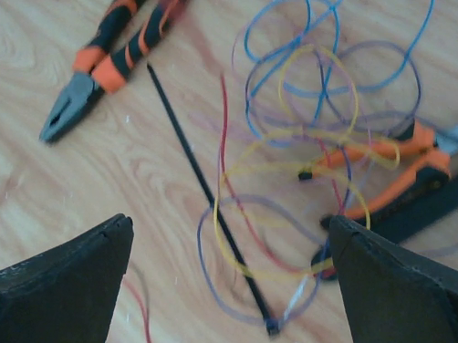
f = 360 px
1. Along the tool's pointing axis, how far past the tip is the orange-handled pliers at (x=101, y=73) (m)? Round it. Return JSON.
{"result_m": 0.18}
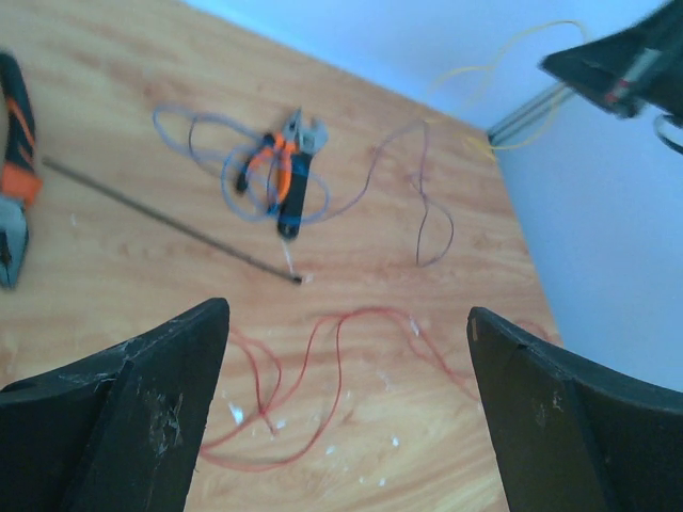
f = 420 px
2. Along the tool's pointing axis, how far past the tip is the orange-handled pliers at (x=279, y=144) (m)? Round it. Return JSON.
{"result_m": 0.32}
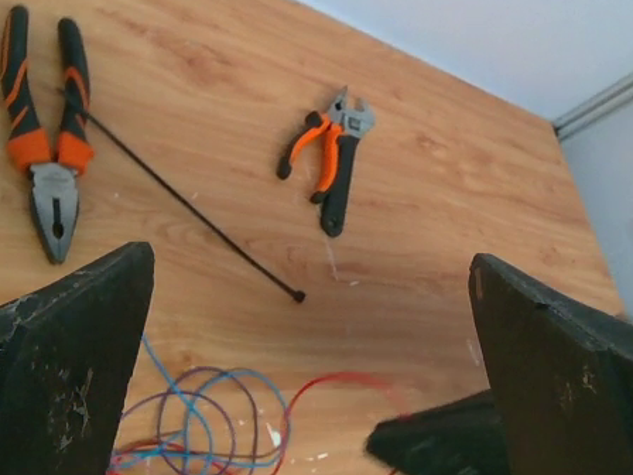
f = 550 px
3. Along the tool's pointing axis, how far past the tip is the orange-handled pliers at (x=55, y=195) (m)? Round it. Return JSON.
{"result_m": 0.14}
